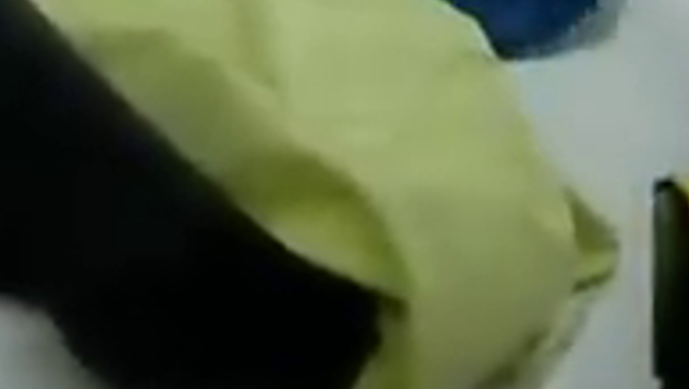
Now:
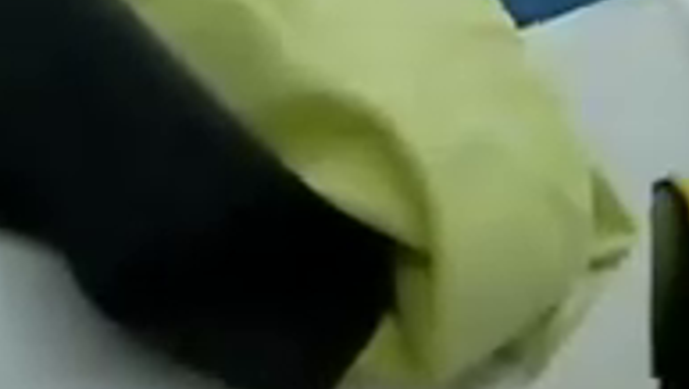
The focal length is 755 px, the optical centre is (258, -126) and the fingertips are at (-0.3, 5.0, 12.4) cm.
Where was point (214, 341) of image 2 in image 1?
out of view
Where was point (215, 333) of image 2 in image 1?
[205, 386]
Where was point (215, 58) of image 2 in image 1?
[187, 122]
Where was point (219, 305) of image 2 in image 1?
[206, 358]
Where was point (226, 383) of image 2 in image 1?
out of view
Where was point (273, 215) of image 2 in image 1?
[250, 271]
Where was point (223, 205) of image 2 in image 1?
[201, 264]
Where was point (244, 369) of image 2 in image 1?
out of view
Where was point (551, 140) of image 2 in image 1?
[526, 173]
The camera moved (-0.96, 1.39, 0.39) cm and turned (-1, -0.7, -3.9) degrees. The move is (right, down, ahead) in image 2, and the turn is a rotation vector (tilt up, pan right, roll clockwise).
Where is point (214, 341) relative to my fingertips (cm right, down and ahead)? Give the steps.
Match in image 1: out of view, so can't triangulate
Depth ≈ 15.7 cm
Right of the camera ≈ -1.1 cm
Down from the camera ≈ 11.3 cm
From the fingertips = (right, down, depth) − fingertips = (-1.1, 11.3, 15.7) − (-0.3, 5.0, 12.4) = (-0.8, 6.3, 3.3) cm
Between the fingers? no
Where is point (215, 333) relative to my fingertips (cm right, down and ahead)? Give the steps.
Match in image 1: (205, 386)
Lens distortion: too large to triangulate
Depth ≈ 15.6 cm
Right of the camera ≈ -1.0 cm
Down from the camera ≈ 11.0 cm
From the fingertips = (right, down, depth) − fingertips = (-1.0, 11.0, 15.6) − (-0.3, 5.0, 12.4) = (-0.7, 6.0, 3.2) cm
Between the fingers? no
